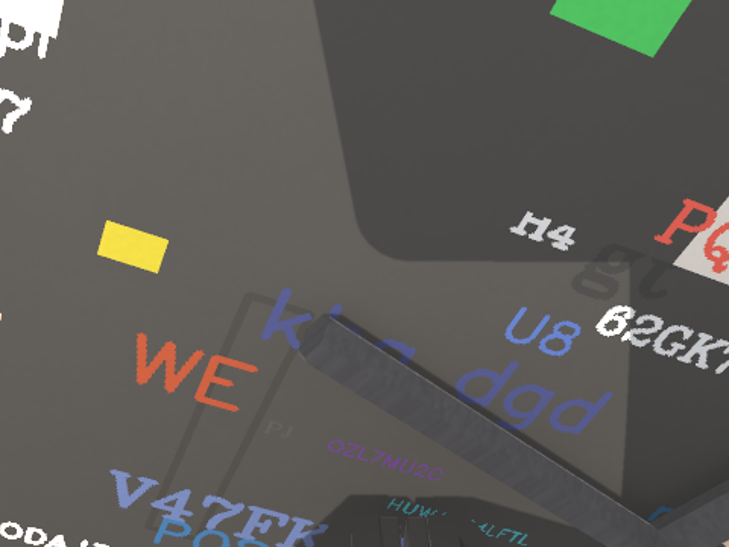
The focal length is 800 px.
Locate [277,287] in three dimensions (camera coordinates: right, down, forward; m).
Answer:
(-0.009, 0.001, 0.081)

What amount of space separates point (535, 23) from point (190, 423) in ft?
0.189

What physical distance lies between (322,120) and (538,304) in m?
0.030

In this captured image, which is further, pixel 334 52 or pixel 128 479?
pixel 128 479

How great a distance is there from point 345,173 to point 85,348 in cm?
3.5

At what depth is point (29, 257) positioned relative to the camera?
7.8 centimetres

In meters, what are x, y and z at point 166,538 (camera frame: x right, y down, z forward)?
(-0.027, 0.036, 0.106)

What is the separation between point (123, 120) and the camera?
0.227 feet

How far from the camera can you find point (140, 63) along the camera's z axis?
0.066m

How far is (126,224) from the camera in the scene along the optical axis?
76 mm

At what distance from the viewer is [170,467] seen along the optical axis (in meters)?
0.097

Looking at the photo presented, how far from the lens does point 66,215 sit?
2.95 inches

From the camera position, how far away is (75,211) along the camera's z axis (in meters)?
0.075

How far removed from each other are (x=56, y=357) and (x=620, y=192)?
0.199 ft

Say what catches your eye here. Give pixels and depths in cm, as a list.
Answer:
- book [377,202]: 7.5 cm
- hex key [535,468]: 9.2 cm

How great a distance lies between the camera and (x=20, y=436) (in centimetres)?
9.4
